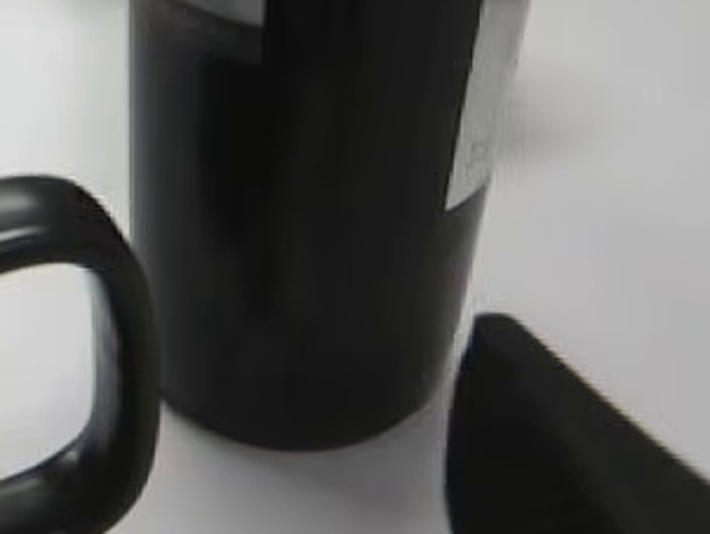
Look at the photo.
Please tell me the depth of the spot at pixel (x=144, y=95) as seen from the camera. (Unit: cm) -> 18.9 cm
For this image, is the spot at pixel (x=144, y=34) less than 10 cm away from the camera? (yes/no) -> No
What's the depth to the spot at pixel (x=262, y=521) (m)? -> 0.192 m
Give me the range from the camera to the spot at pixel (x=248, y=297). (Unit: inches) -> 7.6 in
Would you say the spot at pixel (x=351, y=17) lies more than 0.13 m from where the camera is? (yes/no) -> Yes
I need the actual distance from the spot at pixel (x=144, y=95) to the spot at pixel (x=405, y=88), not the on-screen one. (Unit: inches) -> 1.8 in
